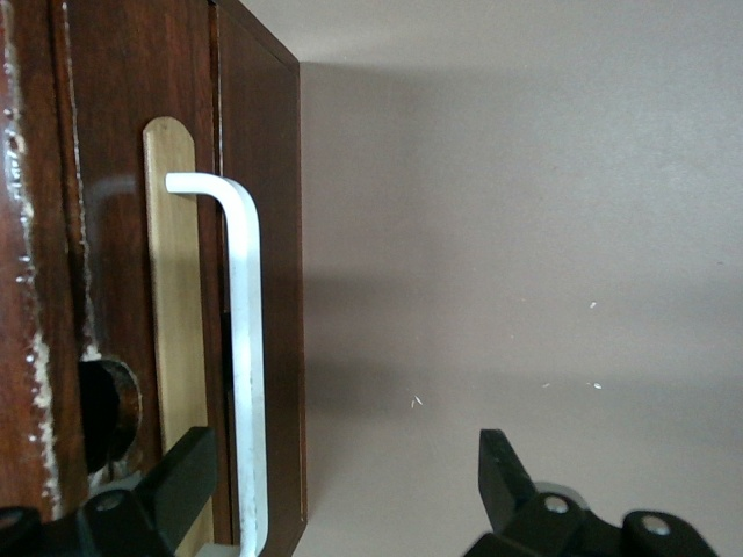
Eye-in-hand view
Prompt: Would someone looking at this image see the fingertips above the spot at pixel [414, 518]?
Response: Yes.

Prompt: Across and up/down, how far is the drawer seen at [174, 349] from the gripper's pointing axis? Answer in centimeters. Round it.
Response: The gripper should go 7 cm to the left and 4 cm up.

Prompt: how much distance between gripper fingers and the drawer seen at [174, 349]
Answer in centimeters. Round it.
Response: I'd put it at 8 cm.

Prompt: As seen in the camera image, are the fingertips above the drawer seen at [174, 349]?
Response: No.

